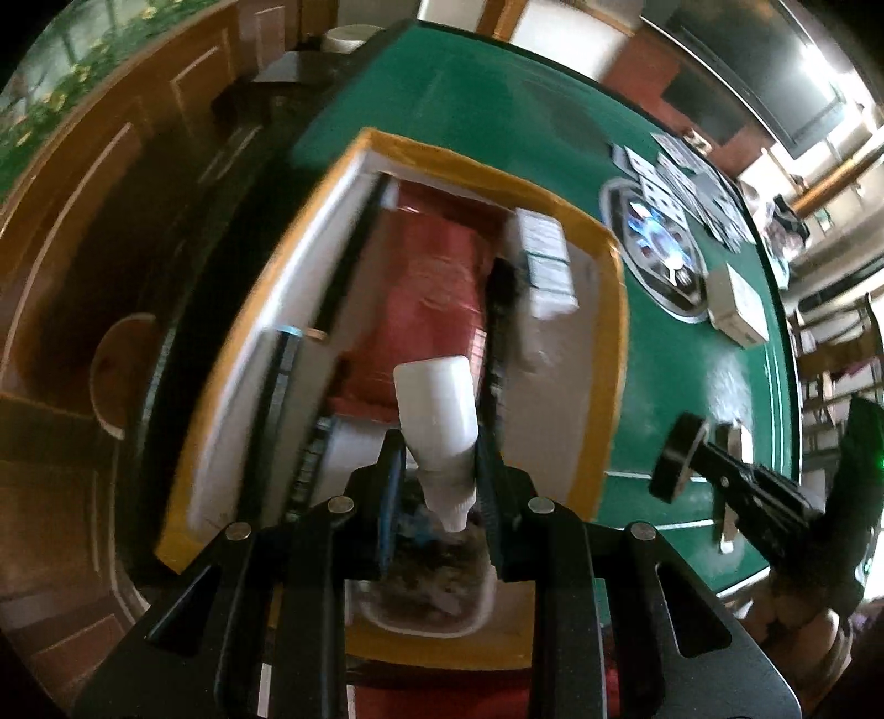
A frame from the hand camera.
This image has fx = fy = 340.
[INFO] true width of the small white bottle: 22 mm
[INFO] point-to-point distance the red pouch at (426, 287)–the green table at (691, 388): 279 mm
[INFO] line length the small white bottle at (439, 410) to the yellow-rimmed box at (604, 354): 171 mm
